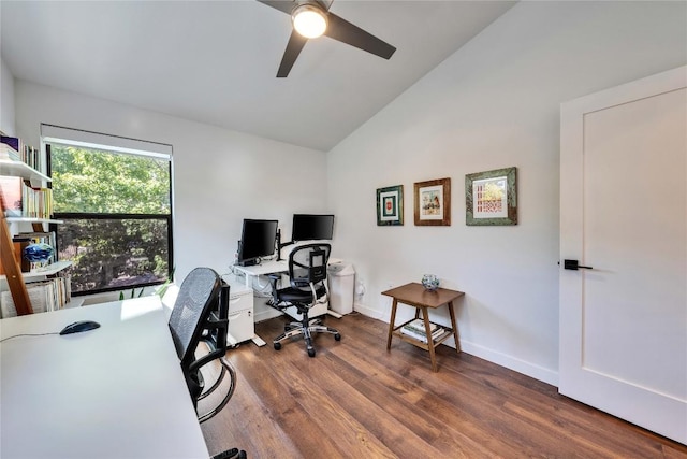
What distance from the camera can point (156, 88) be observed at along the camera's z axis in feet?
7.42

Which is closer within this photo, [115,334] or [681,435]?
[115,334]

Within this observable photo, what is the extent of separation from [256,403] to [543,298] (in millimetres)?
2246

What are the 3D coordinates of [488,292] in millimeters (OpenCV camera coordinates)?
(1283, 559, 2299)

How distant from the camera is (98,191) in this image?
238 cm

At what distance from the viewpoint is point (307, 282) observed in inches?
103

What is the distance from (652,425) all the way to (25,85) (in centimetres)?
478

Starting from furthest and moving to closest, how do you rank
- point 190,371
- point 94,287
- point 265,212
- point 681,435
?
point 265,212 > point 94,287 > point 681,435 > point 190,371

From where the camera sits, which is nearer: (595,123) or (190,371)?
(190,371)

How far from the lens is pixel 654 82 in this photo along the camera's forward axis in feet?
4.87

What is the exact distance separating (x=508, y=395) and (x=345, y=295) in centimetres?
196

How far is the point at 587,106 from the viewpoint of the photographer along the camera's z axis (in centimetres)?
169

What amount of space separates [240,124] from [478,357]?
133 inches

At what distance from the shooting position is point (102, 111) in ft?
7.48

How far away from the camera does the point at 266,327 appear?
3031 millimetres

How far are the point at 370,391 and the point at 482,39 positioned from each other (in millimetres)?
3039

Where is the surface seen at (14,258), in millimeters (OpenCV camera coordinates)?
(-1786, 157, 1415)

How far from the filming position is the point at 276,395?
1858mm

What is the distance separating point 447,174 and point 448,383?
1806mm

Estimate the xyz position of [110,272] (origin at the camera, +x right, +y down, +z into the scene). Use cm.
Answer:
(-217, 40, 242)

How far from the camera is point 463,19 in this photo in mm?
2141

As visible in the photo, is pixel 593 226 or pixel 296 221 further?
pixel 296 221

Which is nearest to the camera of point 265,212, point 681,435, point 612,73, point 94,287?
point 681,435
